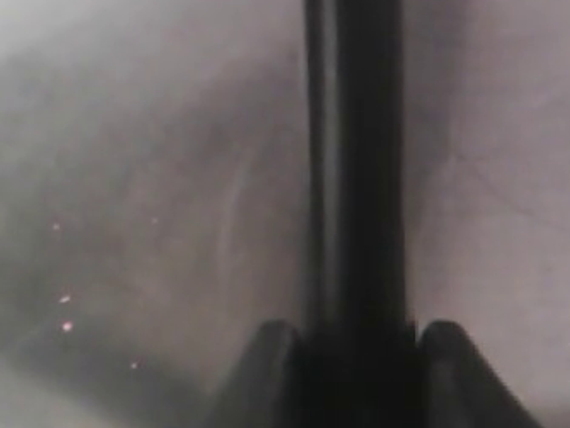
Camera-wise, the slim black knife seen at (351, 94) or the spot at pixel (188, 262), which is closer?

the slim black knife seen at (351, 94)

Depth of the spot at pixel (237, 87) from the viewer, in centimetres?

13.0 cm

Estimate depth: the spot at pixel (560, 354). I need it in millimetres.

140 mm

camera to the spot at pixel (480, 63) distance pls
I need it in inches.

5.0 in

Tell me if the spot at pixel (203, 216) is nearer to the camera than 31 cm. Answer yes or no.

yes

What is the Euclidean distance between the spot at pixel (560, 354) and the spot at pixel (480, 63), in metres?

0.051 m

